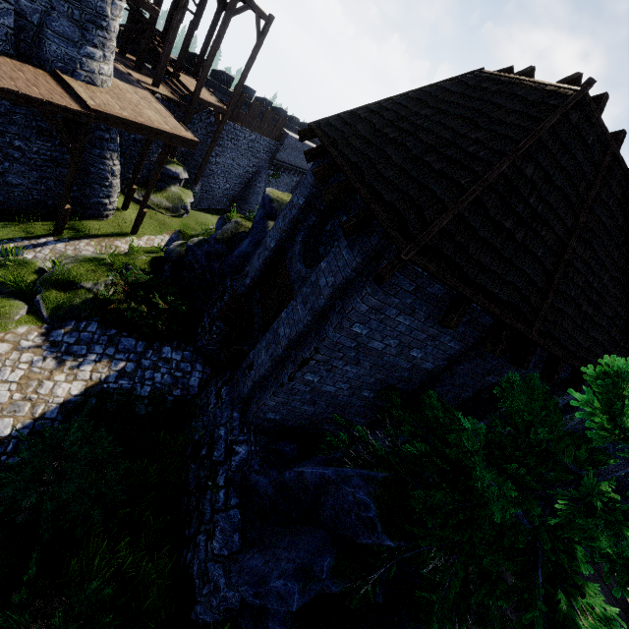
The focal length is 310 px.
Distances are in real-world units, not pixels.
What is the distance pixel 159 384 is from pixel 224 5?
2500 cm

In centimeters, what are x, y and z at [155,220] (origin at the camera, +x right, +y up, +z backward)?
(-1024, 605, -2028)

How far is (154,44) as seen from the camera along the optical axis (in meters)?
19.2

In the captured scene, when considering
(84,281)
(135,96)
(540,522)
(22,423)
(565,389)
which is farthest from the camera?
(135,96)

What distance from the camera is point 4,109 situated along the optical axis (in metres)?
11.5

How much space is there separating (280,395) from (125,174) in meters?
19.4

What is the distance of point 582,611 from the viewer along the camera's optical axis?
4.26 meters

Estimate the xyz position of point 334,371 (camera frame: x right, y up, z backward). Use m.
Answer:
(0.40, -1.15, -6.30)

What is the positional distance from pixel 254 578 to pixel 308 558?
2.52 feet

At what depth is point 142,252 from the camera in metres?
12.4

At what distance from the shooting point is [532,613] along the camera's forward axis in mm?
3875

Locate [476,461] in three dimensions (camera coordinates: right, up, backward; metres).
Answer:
(2.31, -2.10, -4.49)

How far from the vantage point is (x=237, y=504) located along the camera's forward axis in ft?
19.5

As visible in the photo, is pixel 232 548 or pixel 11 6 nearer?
pixel 232 548

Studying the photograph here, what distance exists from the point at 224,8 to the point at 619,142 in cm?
2503

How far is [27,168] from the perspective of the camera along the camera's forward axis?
1293 centimetres

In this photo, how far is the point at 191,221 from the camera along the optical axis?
2298 cm

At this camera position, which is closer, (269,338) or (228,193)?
(269,338)

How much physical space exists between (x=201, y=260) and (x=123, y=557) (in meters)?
8.53

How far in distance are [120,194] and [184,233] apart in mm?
7954

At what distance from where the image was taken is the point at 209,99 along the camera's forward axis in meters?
21.1

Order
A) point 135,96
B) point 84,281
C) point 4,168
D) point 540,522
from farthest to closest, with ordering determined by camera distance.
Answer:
point 135,96, point 4,168, point 84,281, point 540,522

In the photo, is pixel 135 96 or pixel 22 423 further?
pixel 135 96
